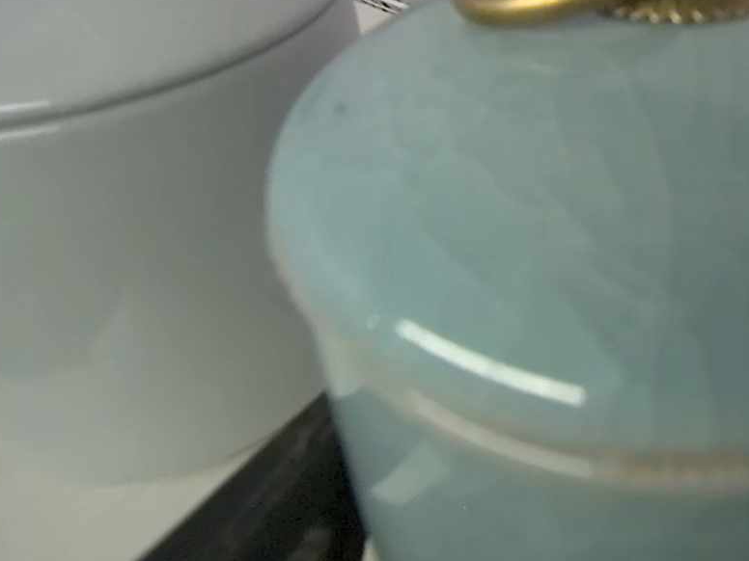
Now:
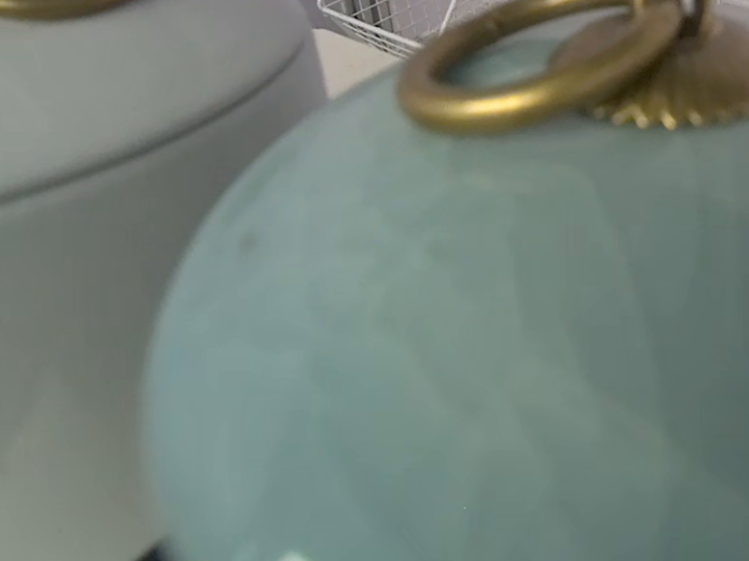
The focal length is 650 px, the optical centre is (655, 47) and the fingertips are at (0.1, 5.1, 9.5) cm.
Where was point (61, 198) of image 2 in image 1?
[146, 108]
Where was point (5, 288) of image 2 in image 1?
[97, 186]
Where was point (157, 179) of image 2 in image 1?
[224, 98]
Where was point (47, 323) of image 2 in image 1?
[132, 220]
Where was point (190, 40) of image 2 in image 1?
out of view
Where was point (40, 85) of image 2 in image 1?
[122, 13]
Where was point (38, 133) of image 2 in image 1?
[125, 52]
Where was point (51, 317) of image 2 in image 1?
[135, 215]
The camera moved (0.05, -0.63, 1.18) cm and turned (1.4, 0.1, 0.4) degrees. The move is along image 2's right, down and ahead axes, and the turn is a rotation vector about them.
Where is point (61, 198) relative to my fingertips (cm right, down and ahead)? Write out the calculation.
In image 1: (146, 108)
Lens distortion: small
Corrected for the turn = (146, 108) rotated by (-1.4, -0.1, -0.4) degrees = (143, 128)
Disparity in x = 143 − 61 = 82 px
Pixels from centre = 143 − 655 = -512 px
Depth = (focal length × move right − pixels from centre × move ahead) / disparity = (650 × 0.05 − (-512) × 1.18) / 82 = (32.5 − (-604.16)) / 82 = 636.66 / 82 = 7.8 cm
Right of the camera = (x − centre x) × depth / focal length = (61 − 655) × 7.8 / 650 = -7.1 cm
Down from the camera = (y − centre y) × depth / focal length = (198 − 47) × 7.8 / 650 = 1.8 cm
From the fingertips = (right, down, depth) − fingertips = (-7.1, 1.8, 7.8) − (0.1, 5.1, 9.5) = (-7.2, -3.3, -1.7) cm
Between the fingers? no
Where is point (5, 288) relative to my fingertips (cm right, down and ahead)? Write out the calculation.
In image 1: (97, 186)
Lens distortion: small
Corrected for the turn = (97, 186) rotated by (-1.4, -0.1, -0.4) degrees = (93, 207)
Disparity in x = 93 − 5 = 88 px
Pixels from centre = 93 − 655 = -562 px
Depth = (focal length × move right − pixels from centre × move ahead) / disparity = (650 × 0.05 − (-562) × 1.18) / 88 = (32.5 − (-663.16)) / 88 = 695.66 / 88 = 7.9 cm
Right of the camera = (x − centre x) × depth / focal length = (5 − 655) × 7.9 / 650 = -7.9 cm
Down from the camera = (y − centre y) × depth / focal length = (288 − 47) × 7.9 / 650 = 2.9 cm
From the fingertips = (right, down, depth) − fingertips = (-7.9, 2.9, 7.9) − (0.1, 5.1, 9.5) = (-8.0, -2.2, -1.6) cm
Between the fingers? no
